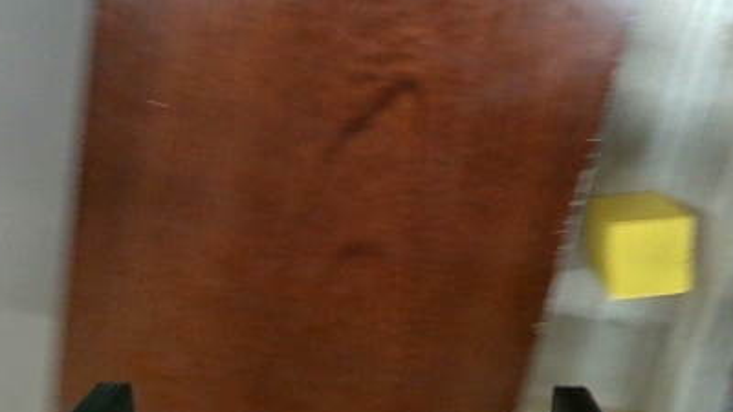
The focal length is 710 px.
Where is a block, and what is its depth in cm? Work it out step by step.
Pixel: (640, 233)
Edges: (585, 245), (693, 245)
Apparent size = 693 - 585 = 108 px
Real size: about 6.4 cm
Distance from the camera = focal length * real size / apparent size = 710 * 6.4 / 108 = 42.1 cm
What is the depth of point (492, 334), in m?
0.384
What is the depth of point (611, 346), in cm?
49.2
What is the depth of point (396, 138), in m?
0.357
